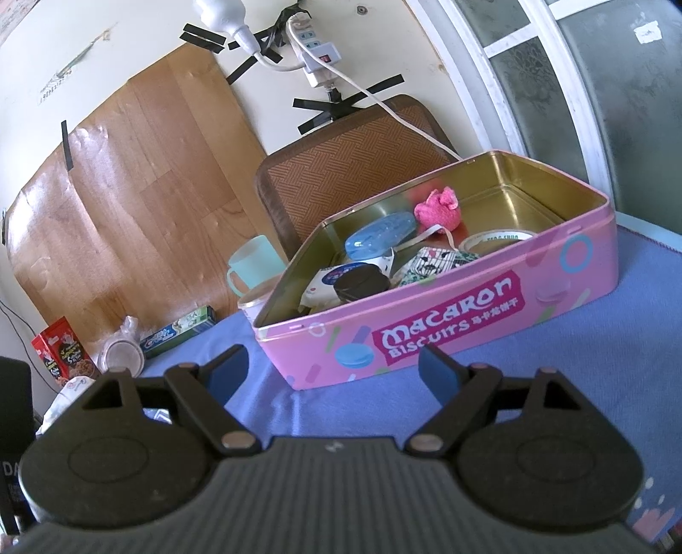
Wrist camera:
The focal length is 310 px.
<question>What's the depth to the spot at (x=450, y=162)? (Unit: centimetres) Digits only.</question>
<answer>55.0</answer>
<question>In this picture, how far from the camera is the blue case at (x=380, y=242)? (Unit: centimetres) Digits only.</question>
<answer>37.8</answer>
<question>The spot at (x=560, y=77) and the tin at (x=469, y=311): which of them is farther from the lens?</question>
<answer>spot at (x=560, y=77)</answer>
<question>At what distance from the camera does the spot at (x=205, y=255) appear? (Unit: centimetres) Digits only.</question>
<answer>61.0</answer>
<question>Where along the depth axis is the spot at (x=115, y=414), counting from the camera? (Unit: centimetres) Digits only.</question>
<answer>5.6</answer>
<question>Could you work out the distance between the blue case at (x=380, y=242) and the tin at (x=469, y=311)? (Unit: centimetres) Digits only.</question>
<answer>19.5</answer>
